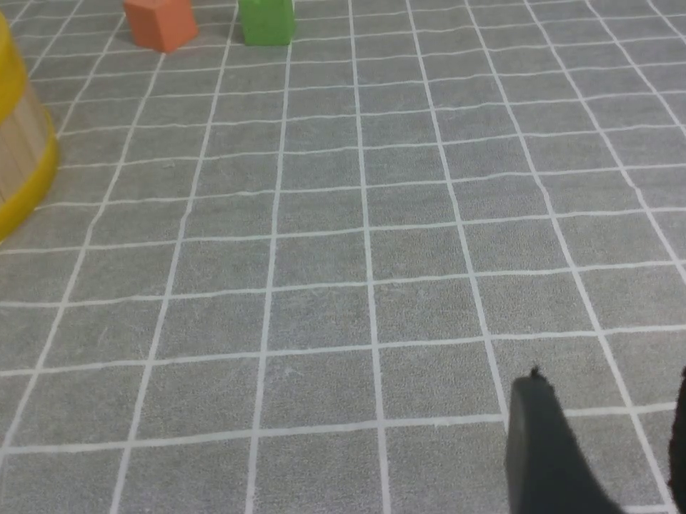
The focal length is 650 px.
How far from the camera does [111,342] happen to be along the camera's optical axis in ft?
0.99

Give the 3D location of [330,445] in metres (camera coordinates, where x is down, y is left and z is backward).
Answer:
(0.074, 0.005, -0.253)

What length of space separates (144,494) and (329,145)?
0.24m

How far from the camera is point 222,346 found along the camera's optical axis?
0.968 feet

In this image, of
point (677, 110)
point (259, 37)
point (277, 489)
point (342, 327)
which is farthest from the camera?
point (259, 37)

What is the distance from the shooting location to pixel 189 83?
485mm

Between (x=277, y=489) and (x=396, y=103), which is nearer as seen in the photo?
(x=277, y=489)

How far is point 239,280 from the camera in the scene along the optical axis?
0.33m

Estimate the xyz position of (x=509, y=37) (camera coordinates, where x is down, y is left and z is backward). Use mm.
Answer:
(-167, -126, -492)

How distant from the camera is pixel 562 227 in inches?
13.12

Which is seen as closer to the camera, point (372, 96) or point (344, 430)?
point (344, 430)

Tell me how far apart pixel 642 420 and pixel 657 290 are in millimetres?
73

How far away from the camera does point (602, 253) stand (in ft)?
1.04

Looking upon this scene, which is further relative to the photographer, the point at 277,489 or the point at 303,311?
the point at 303,311

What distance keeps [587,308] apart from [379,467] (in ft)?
0.40

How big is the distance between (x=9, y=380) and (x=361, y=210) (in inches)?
7.50

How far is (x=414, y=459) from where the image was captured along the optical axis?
24.6 cm

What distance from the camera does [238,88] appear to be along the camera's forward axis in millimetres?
473

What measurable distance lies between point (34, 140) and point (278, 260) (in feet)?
0.55

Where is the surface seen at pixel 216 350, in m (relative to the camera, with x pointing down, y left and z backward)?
(0.043, 0.058, -0.294)

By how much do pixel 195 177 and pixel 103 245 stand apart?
0.07 metres

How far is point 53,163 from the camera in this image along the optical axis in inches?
15.84

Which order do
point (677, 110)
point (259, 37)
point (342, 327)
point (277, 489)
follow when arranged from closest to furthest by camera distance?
point (277, 489)
point (342, 327)
point (677, 110)
point (259, 37)
